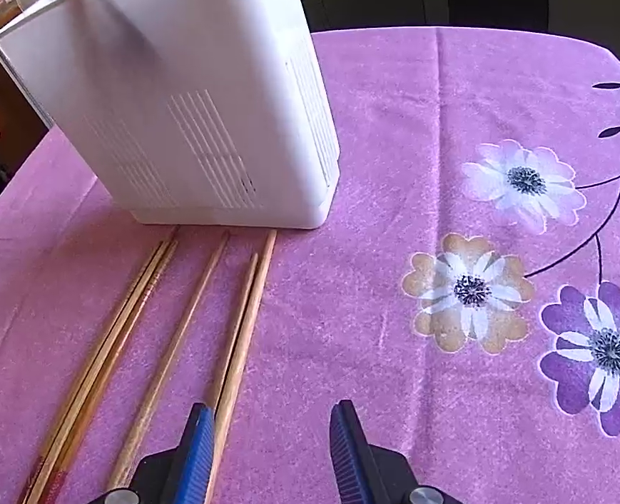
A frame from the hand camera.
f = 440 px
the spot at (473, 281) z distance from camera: 20 centimeters.
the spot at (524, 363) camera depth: 17 centimeters.
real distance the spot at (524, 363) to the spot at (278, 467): 11 centimeters.
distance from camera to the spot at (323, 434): 17 centimeters.
